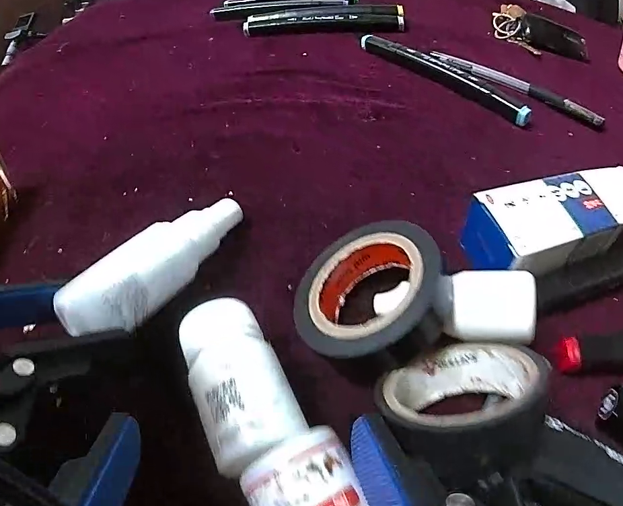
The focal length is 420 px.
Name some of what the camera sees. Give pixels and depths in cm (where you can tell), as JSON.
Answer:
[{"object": "black pouch", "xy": [619, 491]}, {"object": "maroon tablecloth", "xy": [195, 129], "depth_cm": 26.3}, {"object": "blue-white carton", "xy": [557, 222], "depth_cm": 15.3}, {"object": "small white cap", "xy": [492, 305], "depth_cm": 13.6}, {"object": "white labelled bottle", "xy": [281, 460], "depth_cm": 10.5}]

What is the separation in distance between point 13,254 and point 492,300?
25.9 cm

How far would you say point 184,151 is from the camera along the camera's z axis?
24.9 cm

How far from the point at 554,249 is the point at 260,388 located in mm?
128

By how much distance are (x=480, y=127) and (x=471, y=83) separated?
0.039 m

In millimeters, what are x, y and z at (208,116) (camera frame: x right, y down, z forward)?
(-67, -96, 271)

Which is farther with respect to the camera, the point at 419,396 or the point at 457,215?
the point at 457,215

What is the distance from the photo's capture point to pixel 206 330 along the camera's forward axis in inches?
5.41

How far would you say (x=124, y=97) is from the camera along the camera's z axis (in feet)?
1.006

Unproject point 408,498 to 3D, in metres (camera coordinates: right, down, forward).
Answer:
(0.022, 0.049, 0.074)

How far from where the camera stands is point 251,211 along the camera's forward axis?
212 millimetres

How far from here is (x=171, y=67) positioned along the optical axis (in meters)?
0.329

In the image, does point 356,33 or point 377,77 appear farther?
point 356,33

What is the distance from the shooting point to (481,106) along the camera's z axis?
261mm

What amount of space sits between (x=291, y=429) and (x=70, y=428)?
10.4 centimetres

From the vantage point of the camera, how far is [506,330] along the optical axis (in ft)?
0.438

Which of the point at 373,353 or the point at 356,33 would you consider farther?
the point at 356,33

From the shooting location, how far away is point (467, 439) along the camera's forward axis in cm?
9.9
